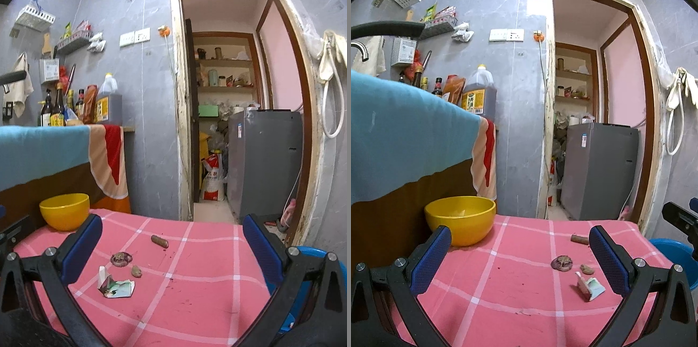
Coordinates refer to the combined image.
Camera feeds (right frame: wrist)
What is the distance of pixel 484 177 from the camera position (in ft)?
1.703

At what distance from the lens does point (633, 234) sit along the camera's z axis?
0.302 metres

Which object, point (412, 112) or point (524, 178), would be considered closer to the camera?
point (412, 112)

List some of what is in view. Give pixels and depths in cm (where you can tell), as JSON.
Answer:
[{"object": "grey appliance", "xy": [597, 171], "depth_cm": 111.2}, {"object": "yellow bowl", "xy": [461, 219], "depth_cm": 22.1}, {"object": "torn paper wrapper", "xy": [588, 285], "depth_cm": 18.4}, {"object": "blue bin", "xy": [677, 256]}, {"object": "purplish round scrap", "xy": [561, 263], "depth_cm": 22.6}, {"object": "pink checked tablecloth", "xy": [512, 283], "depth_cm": 18.9}]

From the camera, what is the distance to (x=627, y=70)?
1123 millimetres

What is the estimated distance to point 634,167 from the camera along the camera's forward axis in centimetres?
112.5

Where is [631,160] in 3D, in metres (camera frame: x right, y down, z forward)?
(0.863, -0.118, 1.112)

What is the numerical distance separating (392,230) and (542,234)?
0.920ft

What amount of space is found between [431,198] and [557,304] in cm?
26.9

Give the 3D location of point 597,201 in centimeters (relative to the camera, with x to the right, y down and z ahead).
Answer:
(56.5, 21.2, 116.4)

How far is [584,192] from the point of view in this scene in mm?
1143

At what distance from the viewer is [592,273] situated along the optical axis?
0.210 m

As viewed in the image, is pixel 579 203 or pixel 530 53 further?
pixel 579 203

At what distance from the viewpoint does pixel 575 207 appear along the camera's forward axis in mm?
1269

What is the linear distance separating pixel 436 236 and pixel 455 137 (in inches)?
8.92

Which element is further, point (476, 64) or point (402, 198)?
point (476, 64)

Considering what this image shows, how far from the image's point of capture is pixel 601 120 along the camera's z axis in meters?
1.777

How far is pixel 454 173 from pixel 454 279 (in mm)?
231
